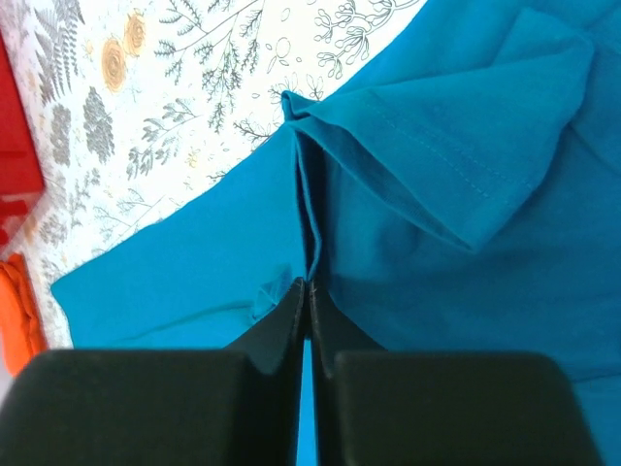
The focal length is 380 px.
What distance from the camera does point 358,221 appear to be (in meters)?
0.15

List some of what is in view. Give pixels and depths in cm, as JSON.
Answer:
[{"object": "teal cloth", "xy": [456, 146], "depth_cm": 11.1}]

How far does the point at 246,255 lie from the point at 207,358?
0.17 m

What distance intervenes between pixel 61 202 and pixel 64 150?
0.06m

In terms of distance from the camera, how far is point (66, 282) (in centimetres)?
41.5

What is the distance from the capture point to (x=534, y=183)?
104 millimetres

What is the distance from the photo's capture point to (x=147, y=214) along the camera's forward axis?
0.29m

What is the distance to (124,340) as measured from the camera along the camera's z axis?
1.129ft

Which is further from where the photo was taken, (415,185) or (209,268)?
(209,268)

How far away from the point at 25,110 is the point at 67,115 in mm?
128

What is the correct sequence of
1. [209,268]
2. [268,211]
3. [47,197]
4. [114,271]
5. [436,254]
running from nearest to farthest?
[436,254] < [268,211] < [209,268] < [114,271] < [47,197]

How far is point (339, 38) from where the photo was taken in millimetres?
156

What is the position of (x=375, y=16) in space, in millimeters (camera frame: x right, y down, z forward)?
(25, -84, 144)

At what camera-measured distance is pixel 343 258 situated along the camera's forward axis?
0.507 feet

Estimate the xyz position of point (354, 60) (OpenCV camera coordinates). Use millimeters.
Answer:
(18, -71, 153)

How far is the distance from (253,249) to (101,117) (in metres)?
0.21

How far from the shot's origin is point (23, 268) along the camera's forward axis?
552mm

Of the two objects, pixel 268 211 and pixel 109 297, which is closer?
pixel 268 211
